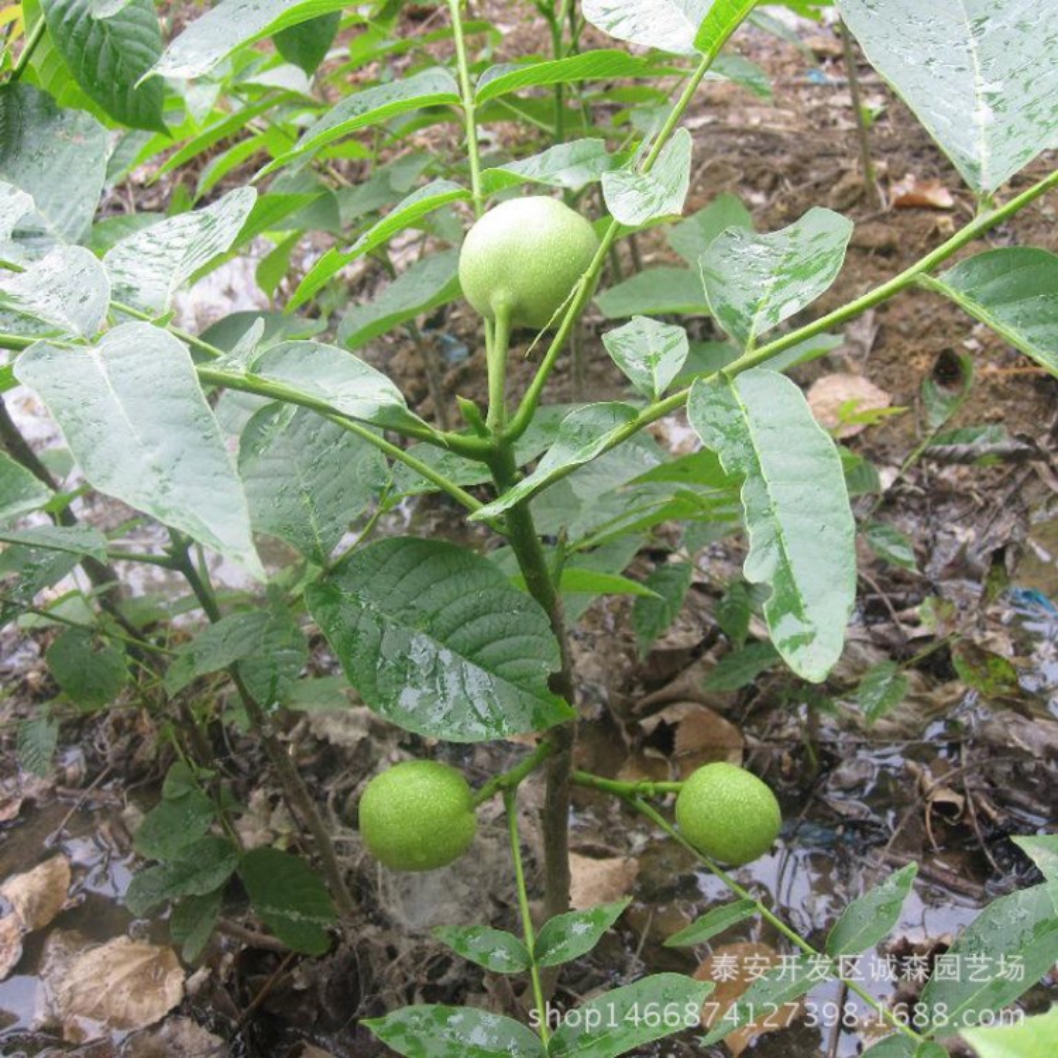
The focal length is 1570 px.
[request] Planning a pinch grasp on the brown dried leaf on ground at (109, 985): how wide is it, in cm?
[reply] 4.4 centimeters
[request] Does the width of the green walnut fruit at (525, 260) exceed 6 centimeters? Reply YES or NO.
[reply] NO
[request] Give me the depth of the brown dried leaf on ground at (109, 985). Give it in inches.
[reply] 29.7 inches
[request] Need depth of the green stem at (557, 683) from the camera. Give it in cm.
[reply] 62.0 centimeters
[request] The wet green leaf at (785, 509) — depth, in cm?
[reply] 46.3 centimeters
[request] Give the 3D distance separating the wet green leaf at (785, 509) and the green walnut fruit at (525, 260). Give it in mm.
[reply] 146 millimeters
